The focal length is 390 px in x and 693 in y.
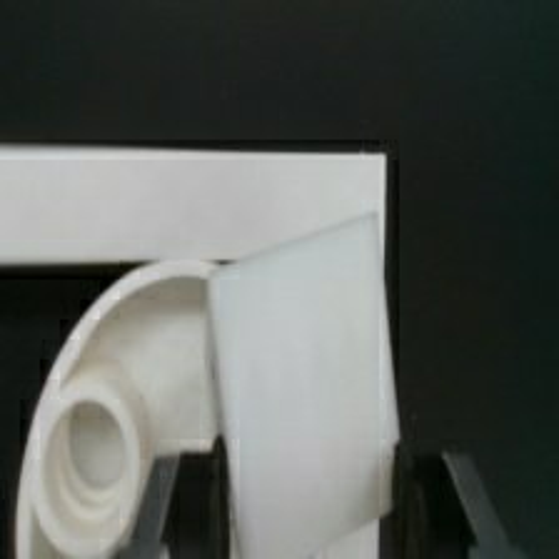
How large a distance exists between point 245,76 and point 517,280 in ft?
0.42

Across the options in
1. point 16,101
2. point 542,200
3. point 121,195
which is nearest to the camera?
point 121,195

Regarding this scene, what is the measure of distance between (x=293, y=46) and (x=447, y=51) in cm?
6.4

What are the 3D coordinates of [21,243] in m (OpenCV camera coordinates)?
(-0.084, -0.006, 0.126)

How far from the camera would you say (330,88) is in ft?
0.53

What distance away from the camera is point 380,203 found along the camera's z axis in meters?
0.14

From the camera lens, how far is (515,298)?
0.18 meters

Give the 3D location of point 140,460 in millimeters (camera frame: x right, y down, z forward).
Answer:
(-51, 38, 143)

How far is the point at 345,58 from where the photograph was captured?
159 mm

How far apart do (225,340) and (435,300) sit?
4.57 inches

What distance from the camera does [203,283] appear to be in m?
0.15

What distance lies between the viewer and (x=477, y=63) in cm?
16.4

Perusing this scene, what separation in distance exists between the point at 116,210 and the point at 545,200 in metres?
0.17

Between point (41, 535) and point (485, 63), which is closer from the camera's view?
point (41, 535)

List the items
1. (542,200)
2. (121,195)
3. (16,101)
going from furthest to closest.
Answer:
(542,200), (16,101), (121,195)

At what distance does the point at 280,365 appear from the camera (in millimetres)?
93

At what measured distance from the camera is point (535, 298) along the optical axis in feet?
0.58

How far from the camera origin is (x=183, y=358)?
156 millimetres

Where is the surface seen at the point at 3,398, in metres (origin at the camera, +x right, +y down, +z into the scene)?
(-0.114, 0.028, 0.161)

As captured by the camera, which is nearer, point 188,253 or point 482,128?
point 188,253

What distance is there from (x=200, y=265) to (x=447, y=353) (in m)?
0.11

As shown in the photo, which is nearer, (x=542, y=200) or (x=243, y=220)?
(x=243, y=220)
